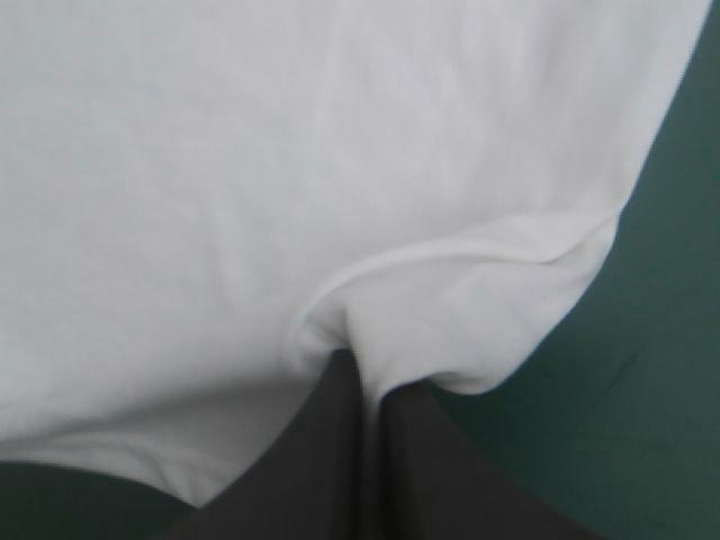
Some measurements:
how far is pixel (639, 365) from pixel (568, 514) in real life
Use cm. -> 5.3 centimetres.
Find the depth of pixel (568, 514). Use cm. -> 17.9 centimetres.
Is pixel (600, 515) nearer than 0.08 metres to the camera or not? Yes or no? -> No.
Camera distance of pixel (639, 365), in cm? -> 17.5 centimetres.
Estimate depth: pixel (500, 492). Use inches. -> 2.7 inches.
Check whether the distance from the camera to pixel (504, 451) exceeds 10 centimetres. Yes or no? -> Yes.
